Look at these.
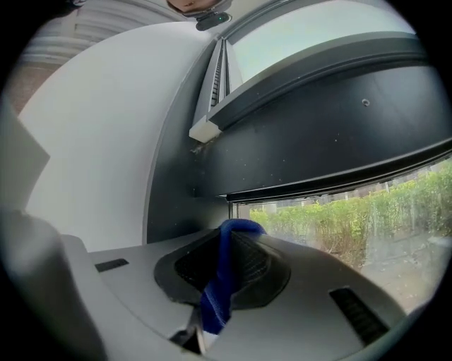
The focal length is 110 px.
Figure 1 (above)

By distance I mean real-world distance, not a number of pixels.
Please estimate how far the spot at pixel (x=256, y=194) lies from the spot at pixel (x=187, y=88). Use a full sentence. distance from the spot at pixel (x=256, y=194) to the spot at pixel (x=187, y=88) is roughly 20.1 centimetres
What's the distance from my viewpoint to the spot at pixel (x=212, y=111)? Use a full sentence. The spot at pixel (x=212, y=111) sits 9.4 centimetres from the camera.
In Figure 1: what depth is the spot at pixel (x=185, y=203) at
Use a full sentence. The camera depth at the spot at pixel (x=185, y=203) is 11.1 centimetres.
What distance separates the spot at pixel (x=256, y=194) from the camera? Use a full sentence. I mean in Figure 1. The distance between the lens and the spot at pixel (x=256, y=194) is 11.7 centimetres.
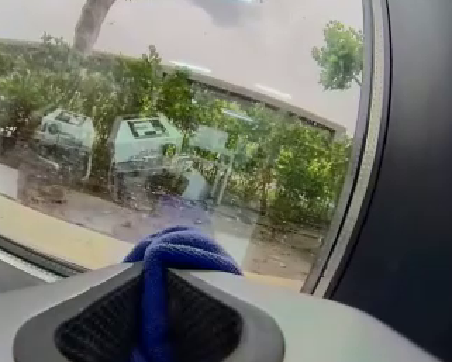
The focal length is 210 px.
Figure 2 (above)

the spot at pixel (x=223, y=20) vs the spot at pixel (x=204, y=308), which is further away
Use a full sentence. Between the spot at pixel (x=223, y=20) and the spot at pixel (x=204, y=308), the object deeper in the scene is the spot at pixel (x=223, y=20).
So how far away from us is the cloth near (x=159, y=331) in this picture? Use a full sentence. Looking through the camera, the cloth near (x=159, y=331) is about 9.4 centimetres away.
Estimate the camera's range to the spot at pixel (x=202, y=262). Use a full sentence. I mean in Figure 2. The estimated depth of the spot at pixel (x=202, y=262) from the camera is 10.1 centimetres.
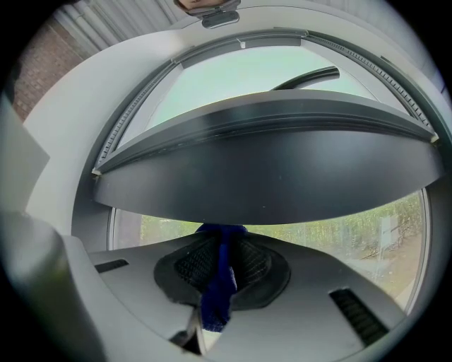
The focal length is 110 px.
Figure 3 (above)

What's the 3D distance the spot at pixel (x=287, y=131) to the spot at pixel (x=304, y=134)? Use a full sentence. The spot at pixel (x=287, y=131) and the spot at pixel (x=304, y=134) are 1.6 centimetres apart.
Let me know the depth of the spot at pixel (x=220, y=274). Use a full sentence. From where the picture was taken, the spot at pixel (x=220, y=274) is about 9.6 centimetres away.
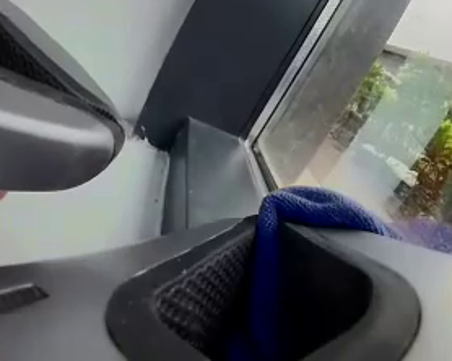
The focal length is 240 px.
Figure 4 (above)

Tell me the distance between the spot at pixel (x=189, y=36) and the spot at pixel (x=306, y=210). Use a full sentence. Between the spot at pixel (x=189, y=36) and the spot at pixel (x=306, y=210), the distance is 19.6 centimetres.
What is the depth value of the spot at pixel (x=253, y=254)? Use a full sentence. From the viewpoint of this photo, the spot at pixel (x=253, y=254) is 11.0 centimetres away.
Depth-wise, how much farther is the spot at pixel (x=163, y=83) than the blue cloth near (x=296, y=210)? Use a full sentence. The depth offset of the spot at pixel (x=163, y=83) relative to the blue cloth near (x=296, y=210) is 13.5 centimetres.
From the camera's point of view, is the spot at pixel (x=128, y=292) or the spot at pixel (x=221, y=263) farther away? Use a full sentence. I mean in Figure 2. In terms of distance to the camera, between the spot at pixel (x=221, y=263) and the spot at pixel (x=128, y=292) the larger belongs to the spot at pixel (x=221, y=263).
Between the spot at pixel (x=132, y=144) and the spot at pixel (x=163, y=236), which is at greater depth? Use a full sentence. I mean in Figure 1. For the spot at pixel (x=132, y=144) versus the spot at pixel (x=163, y=236), the deeper object is the spot at pixel (x=132, y=144).
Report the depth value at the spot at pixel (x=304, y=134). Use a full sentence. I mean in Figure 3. The estimated depth of the spot at pixel (x=304, y=134) from the camera is 7.8 centimetres.
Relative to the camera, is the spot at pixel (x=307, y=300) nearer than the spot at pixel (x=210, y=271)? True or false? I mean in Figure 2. true
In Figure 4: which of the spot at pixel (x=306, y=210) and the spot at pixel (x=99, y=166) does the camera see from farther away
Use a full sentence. In terms of distance to the camera, between the spot at pixel (x=306, y=210) and the spot at pixel (x=99, y=166) the larger belongs to the spot at pixel (x=306, y=210).
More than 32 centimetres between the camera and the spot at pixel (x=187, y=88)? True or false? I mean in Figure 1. false
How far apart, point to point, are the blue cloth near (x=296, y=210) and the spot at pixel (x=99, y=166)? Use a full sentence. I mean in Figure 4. Measured in 3D, the distance from the blue cloth near (x=296, y=210) to the spot at pixel (x=99, y=166) is 7.5 centimetres.
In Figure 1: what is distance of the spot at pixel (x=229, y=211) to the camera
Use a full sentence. In camera coordinates, the spot at pixel (x=229, y=211) has a depth of 15.5 centimetres.
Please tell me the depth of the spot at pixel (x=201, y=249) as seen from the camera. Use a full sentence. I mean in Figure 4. In camera coordinates, the spot at pixel (x=201, y=249) has a depth of 8.9 centimetres.
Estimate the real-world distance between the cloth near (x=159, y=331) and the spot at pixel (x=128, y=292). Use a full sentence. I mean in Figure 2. Taking depth into account, the cloth near (x=159, y=331) and the spot at pixel (x=128, y=292) are 3.2 centimetres apart.
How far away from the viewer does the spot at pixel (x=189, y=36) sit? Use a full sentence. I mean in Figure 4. Relative to the camera, the spot at pixel (x=189, y=36) sits at a depth of 20.8 centimetres.
